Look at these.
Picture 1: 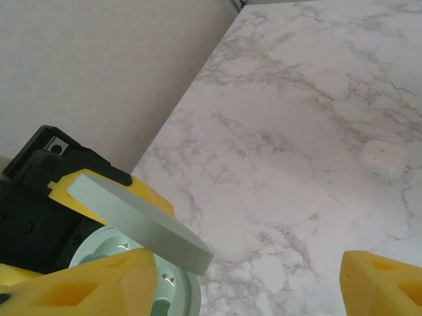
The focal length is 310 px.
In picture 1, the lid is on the left.
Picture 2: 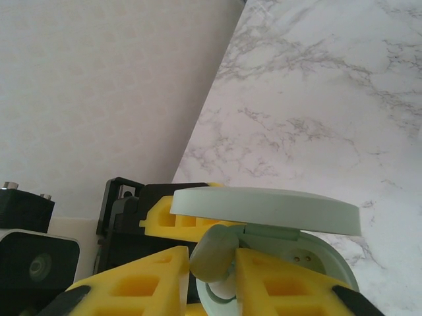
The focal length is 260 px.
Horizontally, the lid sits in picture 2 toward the right.
